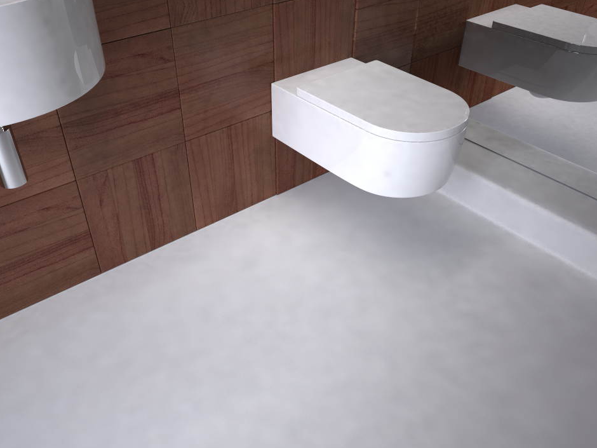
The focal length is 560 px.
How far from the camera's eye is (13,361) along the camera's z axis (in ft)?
4.45

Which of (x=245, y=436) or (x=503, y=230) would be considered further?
(x=503, y=230)

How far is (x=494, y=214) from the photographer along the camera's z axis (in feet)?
5.92

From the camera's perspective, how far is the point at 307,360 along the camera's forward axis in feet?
4.49

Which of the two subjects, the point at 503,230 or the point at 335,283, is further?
the point at 503,230

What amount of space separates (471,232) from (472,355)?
50cm

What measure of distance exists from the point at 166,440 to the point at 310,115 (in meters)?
0.91

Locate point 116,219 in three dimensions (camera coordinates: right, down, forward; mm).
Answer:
(-502, -12, 1546)

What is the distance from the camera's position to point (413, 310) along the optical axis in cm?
150

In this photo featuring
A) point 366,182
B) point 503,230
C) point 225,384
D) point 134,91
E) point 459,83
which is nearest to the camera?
point 225,384

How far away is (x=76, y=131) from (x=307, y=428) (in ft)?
2.87

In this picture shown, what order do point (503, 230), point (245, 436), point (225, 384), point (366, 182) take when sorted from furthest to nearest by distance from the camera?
point (503, 230)
point (366, 182)
point (225, 384)
point (245, 436)

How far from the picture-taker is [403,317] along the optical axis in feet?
4.87

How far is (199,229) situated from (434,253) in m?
0.73

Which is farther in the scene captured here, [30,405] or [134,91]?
[134,91]

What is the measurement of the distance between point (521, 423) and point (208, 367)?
72cm

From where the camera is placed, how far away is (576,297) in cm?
155

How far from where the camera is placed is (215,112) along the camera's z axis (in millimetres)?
1590

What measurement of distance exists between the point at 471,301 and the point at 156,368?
0.84 meters

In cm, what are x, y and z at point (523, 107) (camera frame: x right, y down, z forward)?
(70, -36, 176)

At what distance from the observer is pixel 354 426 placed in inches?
48.4

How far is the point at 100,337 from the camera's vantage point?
1417mm

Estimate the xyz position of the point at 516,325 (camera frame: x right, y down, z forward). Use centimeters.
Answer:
(56, 26, 147)
